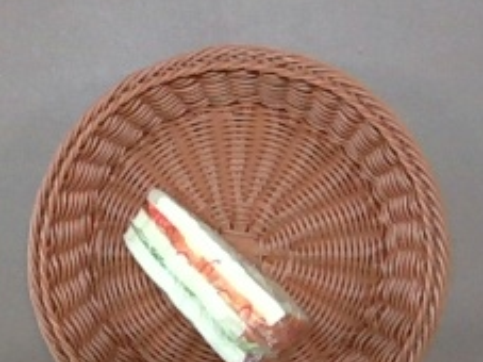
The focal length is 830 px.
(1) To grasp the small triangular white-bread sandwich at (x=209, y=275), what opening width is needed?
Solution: 0.052 meters.
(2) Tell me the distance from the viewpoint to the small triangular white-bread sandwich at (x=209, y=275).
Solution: 0.538 meters.
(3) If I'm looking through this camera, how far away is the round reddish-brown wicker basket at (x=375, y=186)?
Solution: 0.610 meters.
